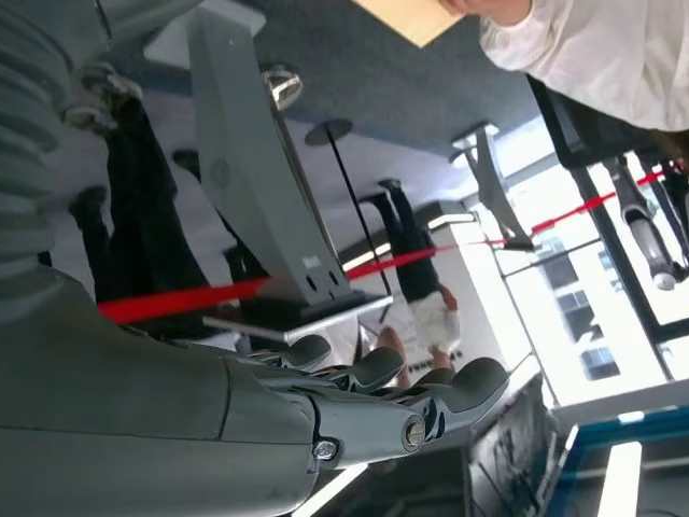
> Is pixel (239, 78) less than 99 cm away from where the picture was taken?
nope
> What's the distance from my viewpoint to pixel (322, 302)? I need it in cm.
~125.7 cm
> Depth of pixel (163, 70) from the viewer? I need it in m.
~1.605 m
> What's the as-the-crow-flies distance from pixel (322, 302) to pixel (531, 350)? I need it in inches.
~205.8 in
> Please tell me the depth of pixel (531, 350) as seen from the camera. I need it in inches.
~226.9 in
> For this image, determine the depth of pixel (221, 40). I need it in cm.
~140.2 cm
